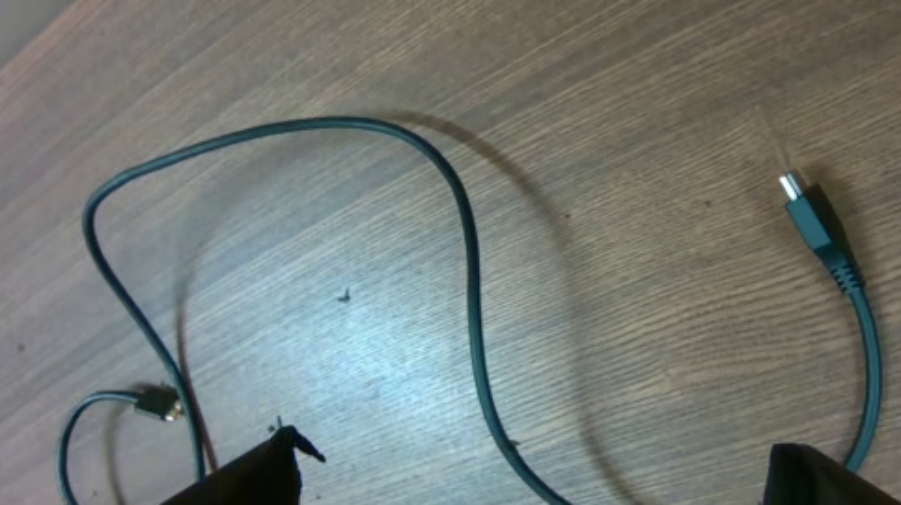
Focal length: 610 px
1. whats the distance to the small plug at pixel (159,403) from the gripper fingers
36.6cm
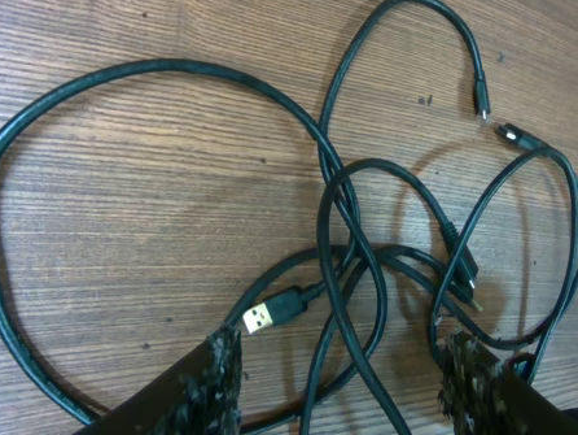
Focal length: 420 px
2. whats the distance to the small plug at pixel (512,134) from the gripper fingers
24.8cm
